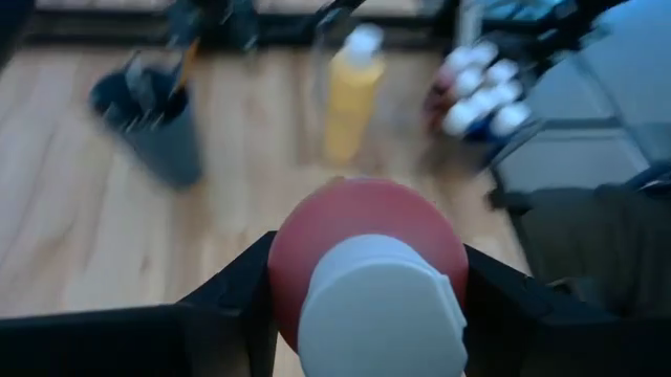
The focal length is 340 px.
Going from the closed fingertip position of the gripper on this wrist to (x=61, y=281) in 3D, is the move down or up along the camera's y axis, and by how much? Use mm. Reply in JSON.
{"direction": "down", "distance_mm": 67}

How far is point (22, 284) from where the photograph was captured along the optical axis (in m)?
0.318

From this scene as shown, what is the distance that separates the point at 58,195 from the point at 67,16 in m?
0.271

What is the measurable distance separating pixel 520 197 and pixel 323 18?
0.378 meters

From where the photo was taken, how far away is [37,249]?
1.092 ft

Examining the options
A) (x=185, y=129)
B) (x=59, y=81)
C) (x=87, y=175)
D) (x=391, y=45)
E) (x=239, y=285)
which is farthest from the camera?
(x=391, y=45)

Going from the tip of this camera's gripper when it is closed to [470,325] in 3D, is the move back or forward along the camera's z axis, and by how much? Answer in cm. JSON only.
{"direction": "back", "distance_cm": 2.5}

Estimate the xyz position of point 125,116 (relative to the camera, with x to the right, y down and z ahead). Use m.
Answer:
(-0.192, -0.068, 0.304)

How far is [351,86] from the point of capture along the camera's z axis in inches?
12.84

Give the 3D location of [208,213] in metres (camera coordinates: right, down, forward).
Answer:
(-0.142, 0.024, 0.372)

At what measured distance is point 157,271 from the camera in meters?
0.338

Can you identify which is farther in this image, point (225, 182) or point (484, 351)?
point (225, 182)

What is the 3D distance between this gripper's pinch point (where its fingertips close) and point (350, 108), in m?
0.265

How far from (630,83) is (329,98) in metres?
2.292

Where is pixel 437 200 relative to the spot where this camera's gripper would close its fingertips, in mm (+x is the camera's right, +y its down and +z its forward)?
(112, -8, 306)

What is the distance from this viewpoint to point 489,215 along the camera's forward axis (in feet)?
1.363

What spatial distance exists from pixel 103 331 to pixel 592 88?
2333mm

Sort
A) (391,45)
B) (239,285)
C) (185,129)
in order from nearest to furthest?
(239,285) < (185,129) < (391,45)

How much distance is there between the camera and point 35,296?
314 mm

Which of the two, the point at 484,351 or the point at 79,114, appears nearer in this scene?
the point at 484,351

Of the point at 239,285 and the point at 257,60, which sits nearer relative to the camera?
the point at 239,285

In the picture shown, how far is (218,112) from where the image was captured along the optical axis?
436mm

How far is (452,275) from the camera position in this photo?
3.06 inches

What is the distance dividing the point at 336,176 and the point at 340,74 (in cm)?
13.1

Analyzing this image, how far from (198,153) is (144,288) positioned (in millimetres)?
145

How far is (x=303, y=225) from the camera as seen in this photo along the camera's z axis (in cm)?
7.9

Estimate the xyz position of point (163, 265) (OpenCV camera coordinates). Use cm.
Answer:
(-17.7, 7.5, 34.1)
